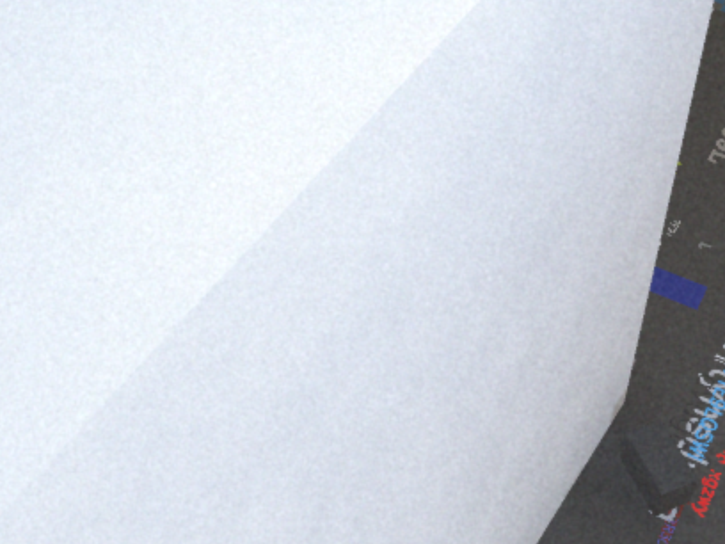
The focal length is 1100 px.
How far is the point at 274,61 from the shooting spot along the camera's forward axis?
13.88 inches

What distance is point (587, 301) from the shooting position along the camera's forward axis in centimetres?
70.5

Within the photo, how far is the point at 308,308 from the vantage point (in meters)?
0.360

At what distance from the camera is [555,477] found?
0.893m

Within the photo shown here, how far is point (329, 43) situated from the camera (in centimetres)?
35.6

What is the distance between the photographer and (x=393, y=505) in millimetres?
541

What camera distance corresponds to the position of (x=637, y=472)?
966mm

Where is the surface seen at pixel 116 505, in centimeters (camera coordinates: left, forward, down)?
(6.8, 31.4, 6.5)

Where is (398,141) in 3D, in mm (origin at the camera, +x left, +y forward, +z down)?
(-12, 360, -43)

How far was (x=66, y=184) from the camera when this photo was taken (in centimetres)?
32.9

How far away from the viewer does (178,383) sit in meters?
0.311
